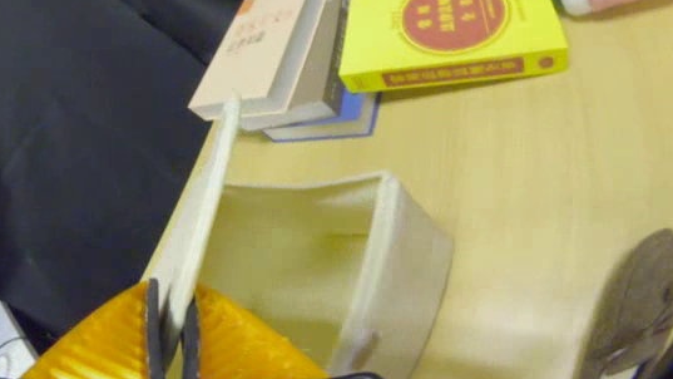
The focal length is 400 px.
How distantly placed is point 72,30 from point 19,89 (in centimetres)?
22.8

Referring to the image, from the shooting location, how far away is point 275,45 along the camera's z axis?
0.50 meters

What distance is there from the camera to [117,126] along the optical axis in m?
0.92

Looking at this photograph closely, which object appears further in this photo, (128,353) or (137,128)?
(137,128)

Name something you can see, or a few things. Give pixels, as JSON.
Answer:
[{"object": "box", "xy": [359, 275]}]

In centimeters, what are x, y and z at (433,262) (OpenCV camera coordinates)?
(8.0, 6.8, 31.2)

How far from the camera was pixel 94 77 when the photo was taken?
0.85m

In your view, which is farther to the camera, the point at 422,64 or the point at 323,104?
the point at 323,104

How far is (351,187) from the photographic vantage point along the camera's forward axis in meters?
0.28

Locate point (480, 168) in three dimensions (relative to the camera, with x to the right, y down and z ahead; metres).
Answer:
(0.152, -0.015, 0.401)

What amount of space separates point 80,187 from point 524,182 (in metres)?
1.00

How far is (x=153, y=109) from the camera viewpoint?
969 mm

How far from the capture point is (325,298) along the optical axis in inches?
16.09

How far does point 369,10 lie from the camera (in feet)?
1.59

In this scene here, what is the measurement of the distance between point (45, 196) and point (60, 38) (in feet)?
1.60

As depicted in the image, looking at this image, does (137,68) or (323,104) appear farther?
(137,68)

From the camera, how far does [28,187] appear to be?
81.9 cm

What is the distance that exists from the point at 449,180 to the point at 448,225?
56 millimetres
